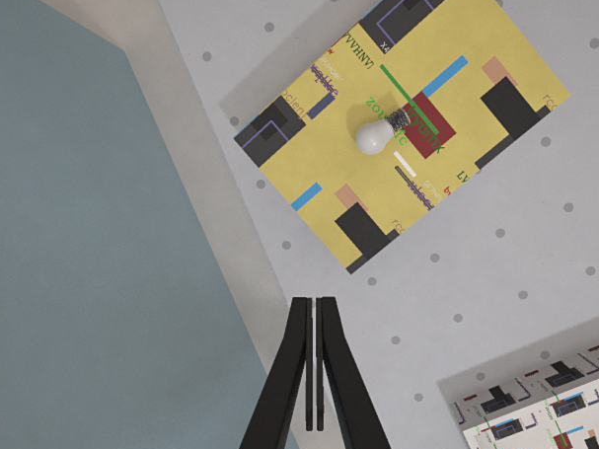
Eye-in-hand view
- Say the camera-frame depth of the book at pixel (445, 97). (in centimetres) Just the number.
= 26.9
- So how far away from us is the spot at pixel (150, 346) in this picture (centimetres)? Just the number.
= 62.5
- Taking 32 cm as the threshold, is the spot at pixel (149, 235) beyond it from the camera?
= yep
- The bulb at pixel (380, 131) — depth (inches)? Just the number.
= 10.1
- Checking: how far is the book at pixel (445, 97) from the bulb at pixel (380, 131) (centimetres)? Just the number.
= 5.9
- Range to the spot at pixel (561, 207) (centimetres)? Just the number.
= 30.1
